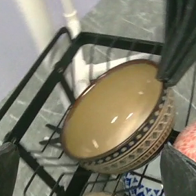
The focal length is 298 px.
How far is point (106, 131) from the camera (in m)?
0.24
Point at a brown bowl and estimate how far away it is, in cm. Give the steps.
Position in the image: (119, 115)
Edges: (63, 150), (171, 93)
Apparent size = sqrt((171 - 63)^2 + (150 - 93)^2) = 122 px
True size: about 10.1 cm
Distance from the camera = focal length * true size / apparent size = 298 * 10.1 / 122 = 24.7 cm
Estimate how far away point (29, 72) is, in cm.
28.4
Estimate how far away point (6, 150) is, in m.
0.13
